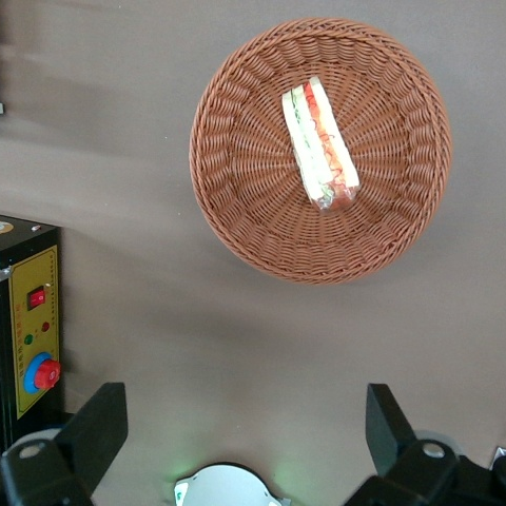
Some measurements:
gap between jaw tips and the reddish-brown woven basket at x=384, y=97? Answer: approximately 413 mm
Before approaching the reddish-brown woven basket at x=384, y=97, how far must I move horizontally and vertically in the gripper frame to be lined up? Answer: 135 mm to the right, 185 mm up
